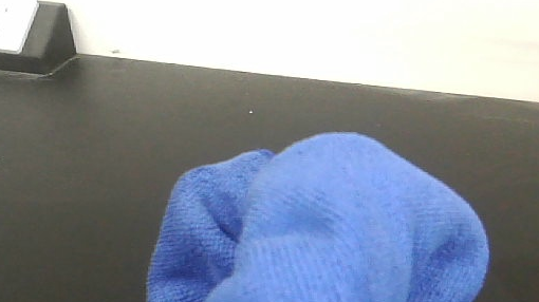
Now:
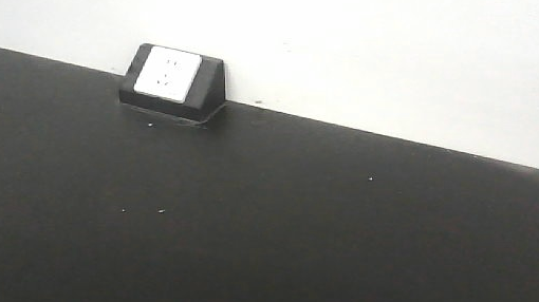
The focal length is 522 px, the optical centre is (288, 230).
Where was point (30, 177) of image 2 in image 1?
out of view
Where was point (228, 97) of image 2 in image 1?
[79, 50]
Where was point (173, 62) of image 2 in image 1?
[4, 9]
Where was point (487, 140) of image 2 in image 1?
[368, 66]
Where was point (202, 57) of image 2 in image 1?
[39, 2]
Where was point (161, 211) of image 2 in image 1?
out of view
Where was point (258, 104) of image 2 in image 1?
[115, 53]
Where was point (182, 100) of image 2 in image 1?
[18, 50]
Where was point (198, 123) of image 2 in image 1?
[41, 75]
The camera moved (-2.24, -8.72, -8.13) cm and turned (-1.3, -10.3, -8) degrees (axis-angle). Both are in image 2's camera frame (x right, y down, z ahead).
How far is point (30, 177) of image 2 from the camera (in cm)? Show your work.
Match in image 1: out of view, so can't triangulate
Estimated depth ~ 68.3 cm
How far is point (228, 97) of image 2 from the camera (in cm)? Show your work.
Match in image 1: (79, 50)
Lens distortion: small
Corrected for the turn = (79, 50) rotated by (1.3, 10.3, 8) degrees = (206, 26)
Parallax in y = 26 - 97 = -71 px
Pixels from centre = 26 - 230 = -204 px
Depth = (focal length * move down - pixels from centre * move ahead) / parallax = (522 * (-8.72) - (-204) * (-8.13)) / (-71) = (-4551.84 - 1658.52) / (-71) = -6210.36 / (-71) = 87.5 cm
